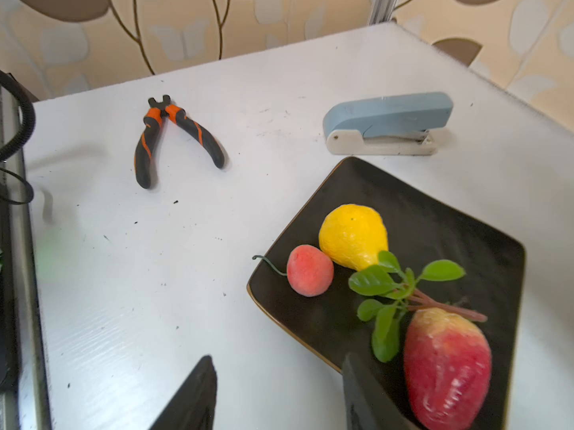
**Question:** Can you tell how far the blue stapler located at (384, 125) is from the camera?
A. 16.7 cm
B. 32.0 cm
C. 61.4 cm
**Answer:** B

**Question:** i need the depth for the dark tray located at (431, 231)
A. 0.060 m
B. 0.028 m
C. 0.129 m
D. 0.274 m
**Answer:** D

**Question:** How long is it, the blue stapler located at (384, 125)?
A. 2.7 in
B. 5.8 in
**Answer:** B

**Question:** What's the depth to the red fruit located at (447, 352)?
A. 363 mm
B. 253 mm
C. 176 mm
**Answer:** C

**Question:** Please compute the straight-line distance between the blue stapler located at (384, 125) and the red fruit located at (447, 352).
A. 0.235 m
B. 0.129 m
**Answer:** A

